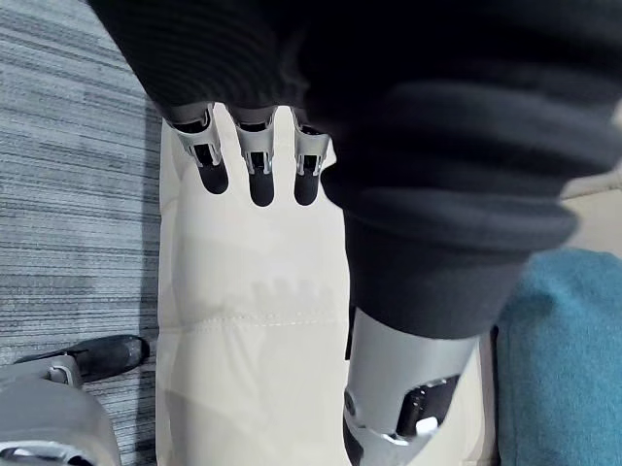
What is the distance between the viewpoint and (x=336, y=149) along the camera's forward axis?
0.203 ft

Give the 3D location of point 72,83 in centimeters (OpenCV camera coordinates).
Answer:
(-49.8, -31.9, 59.2)

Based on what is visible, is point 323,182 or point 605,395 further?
point 605,395

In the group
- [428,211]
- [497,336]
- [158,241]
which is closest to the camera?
[428,211]

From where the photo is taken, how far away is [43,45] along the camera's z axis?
0.58 meters

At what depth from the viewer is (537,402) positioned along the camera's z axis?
1.248 ft

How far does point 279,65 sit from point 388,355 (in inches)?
2.55

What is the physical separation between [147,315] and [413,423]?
0.63 metres

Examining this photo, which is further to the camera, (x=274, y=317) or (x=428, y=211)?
(x=274, y=317)

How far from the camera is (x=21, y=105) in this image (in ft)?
1.78

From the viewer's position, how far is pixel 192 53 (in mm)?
64

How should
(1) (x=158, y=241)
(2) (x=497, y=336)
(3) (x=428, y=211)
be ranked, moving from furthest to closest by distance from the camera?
(1) (x=158, y=241), (2) (x=497, y=336), (3) (x=428, y=211)

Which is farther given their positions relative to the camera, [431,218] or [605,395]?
[605,395]

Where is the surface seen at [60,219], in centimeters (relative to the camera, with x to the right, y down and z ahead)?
(-47.0, -4.0, 53.6)

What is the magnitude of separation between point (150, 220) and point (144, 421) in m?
0.38

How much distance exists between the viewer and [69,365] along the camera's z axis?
470 millimetres

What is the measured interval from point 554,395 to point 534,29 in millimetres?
483

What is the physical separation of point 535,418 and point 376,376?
45.6cm

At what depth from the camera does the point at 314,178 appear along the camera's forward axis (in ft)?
0.55

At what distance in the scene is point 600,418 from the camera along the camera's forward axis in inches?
13.36

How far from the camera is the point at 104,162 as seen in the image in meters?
0.59

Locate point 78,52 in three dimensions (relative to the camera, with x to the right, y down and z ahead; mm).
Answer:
(-503, -395, 610)
